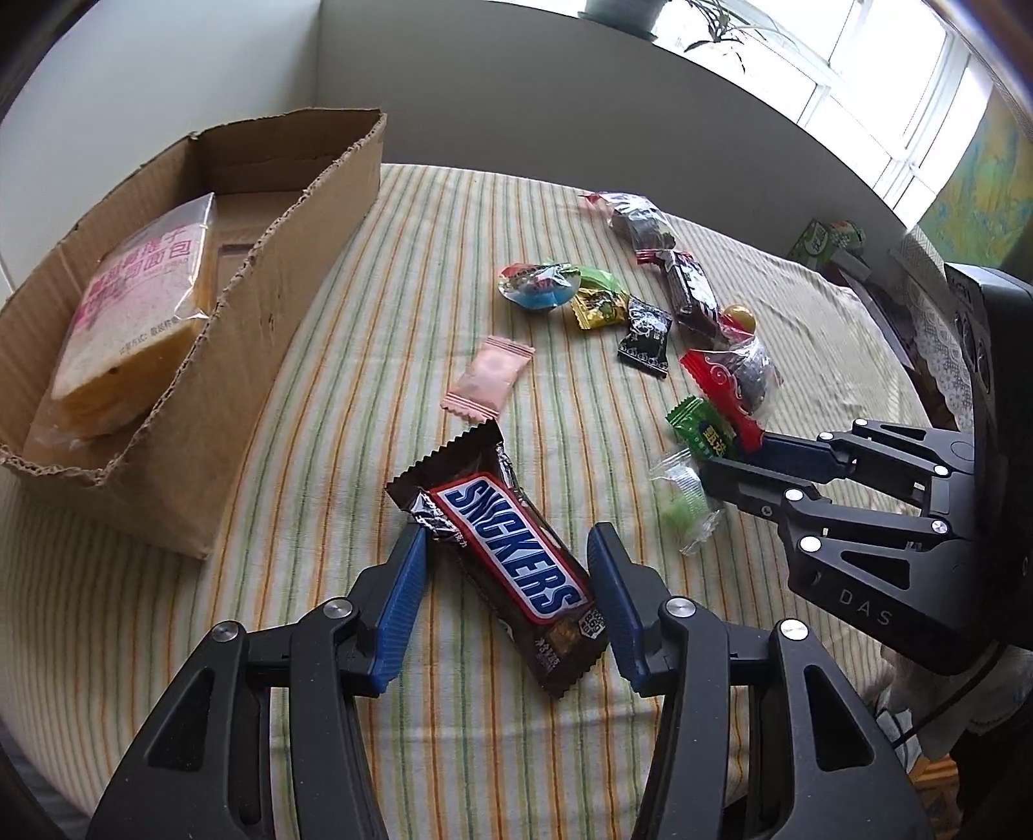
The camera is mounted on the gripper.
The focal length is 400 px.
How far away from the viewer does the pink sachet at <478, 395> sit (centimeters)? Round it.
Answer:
In this image, the depth of the pink sachet at <478, 395> is roughly 16 cm.
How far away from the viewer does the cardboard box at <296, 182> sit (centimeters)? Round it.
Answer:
In this image, the depth of the cardboard box at <296, 182> is roughly 22 cm.
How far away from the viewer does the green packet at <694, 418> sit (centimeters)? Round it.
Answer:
In this image, the depth of the green packet at <694, 418> is roughly 17 cm.
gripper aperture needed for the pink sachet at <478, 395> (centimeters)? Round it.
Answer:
The breadth of the pink sachet at <478, 395> is about 2 cm.
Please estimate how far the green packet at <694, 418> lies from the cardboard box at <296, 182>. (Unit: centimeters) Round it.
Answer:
The cardboard box at <296, 182> lies at a distance from the green packet at <694, 418> of about 30 cm.
